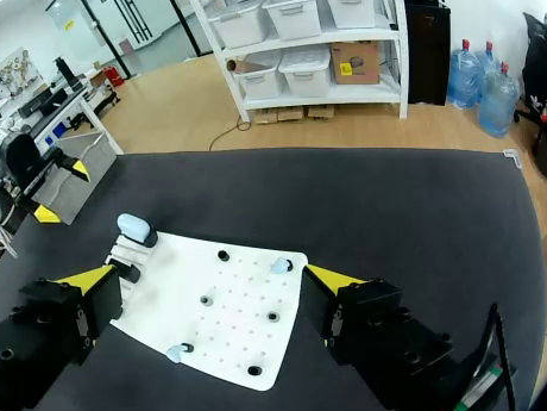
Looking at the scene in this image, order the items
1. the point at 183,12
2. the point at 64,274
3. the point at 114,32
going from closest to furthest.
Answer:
the point at 64,274, the point at 183,12, the point at 114,32

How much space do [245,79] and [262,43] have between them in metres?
0.310

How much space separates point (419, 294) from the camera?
0.750 ft

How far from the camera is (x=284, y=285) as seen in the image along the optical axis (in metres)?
0.267

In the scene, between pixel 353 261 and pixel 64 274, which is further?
pixel 64 274

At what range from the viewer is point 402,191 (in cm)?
30.8

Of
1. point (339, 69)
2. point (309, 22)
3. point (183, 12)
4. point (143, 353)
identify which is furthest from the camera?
point (183, 12)

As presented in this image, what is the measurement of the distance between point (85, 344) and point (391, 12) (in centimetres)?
192.2

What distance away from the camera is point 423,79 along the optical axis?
1298 millimetres

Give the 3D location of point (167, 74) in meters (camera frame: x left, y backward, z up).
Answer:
(1.472, -3.040, 1.897)

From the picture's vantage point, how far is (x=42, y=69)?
2488 millimetres

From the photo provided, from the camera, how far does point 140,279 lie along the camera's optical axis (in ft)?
0.994

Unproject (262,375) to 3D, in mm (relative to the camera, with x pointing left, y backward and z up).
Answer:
(1, -210, -170)

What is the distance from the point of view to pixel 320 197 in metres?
0.334

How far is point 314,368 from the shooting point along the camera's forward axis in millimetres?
211

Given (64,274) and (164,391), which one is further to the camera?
(64,274)

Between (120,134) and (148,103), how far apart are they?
573mm

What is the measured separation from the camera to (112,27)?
8.863 ft

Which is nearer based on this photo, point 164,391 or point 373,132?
point 164,391

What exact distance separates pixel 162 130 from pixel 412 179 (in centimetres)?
222.7

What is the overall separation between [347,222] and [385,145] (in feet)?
4.077

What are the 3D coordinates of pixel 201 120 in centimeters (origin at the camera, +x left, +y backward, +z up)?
(59.1, -197.2, 71.2)

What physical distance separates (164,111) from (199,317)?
2.540 metres
